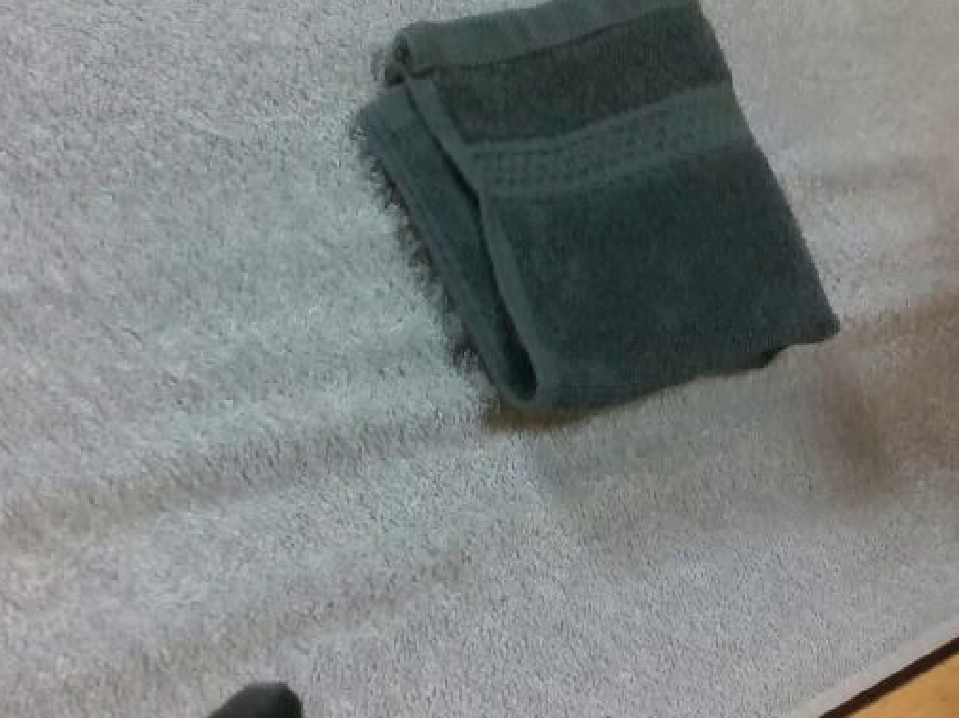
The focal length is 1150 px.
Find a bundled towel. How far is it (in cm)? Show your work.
Location: (563, 144)
Edges: (507, 13), (667, 383)
Size in pixels = √((667 - 507)² + (383 - 13)²) = 403 px
Real size ≈ 14.7 cm
Distance from the camera = focal length · real size / size in pixels = 1150 · 14.7 / 403 = 41.9 cm
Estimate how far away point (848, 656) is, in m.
0.429
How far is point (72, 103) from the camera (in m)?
0.346
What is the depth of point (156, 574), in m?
0.316
